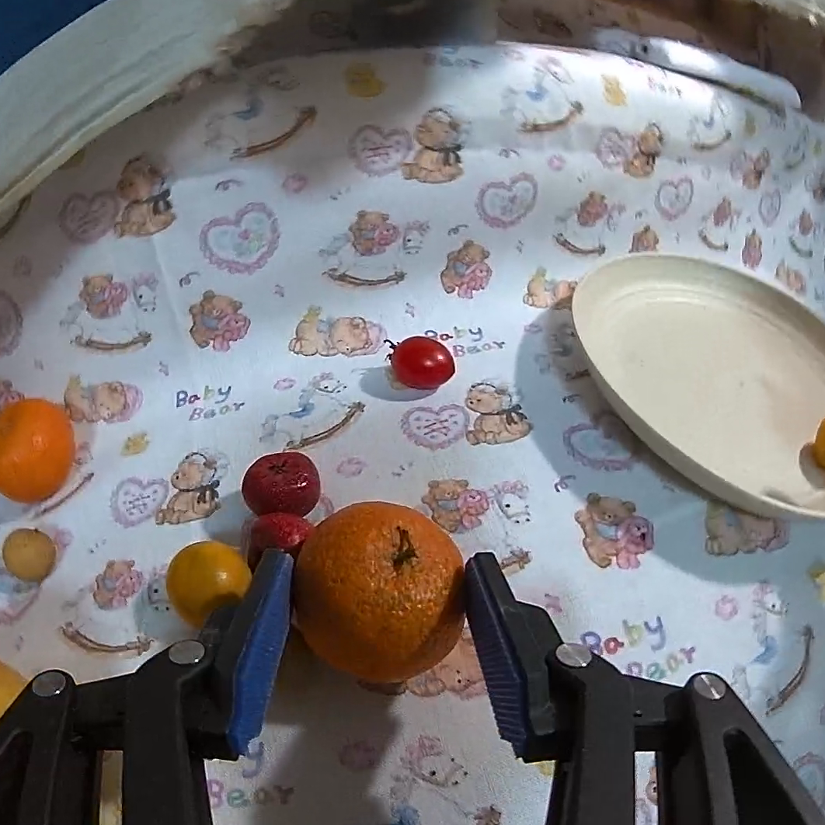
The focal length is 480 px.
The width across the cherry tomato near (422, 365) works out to 2.7 cm.
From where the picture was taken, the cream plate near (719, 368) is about 19.5 cm away.
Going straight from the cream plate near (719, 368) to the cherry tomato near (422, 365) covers 15.6 cm.
